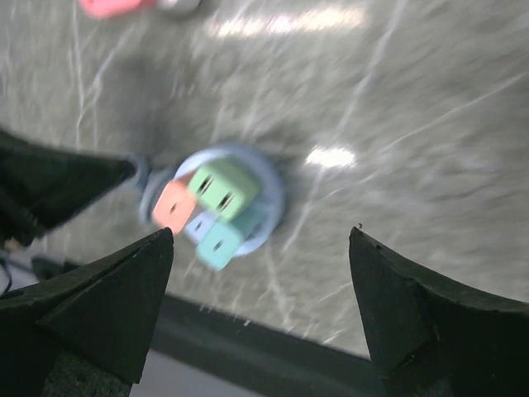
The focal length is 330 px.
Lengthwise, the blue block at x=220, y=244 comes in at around 5.8 centimeters.
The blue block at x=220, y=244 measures 2.5 centimeters across.
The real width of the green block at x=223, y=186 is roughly 4.3 centimeters.
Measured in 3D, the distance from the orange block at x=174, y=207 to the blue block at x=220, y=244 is 4.5 centimeters.
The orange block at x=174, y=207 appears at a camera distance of 25.1 centimeters.
